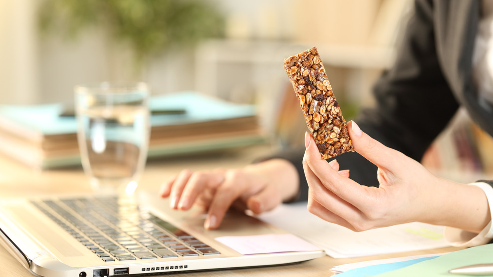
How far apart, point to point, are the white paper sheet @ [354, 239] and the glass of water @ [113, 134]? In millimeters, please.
About 333 mm
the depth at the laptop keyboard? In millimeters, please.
About 804 mm
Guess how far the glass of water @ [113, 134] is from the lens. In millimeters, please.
About 1013 mm
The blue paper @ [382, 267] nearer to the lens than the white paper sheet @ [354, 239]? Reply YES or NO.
YES
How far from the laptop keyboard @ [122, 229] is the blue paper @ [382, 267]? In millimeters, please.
About 248 mm
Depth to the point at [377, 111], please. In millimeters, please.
About 1161 mm
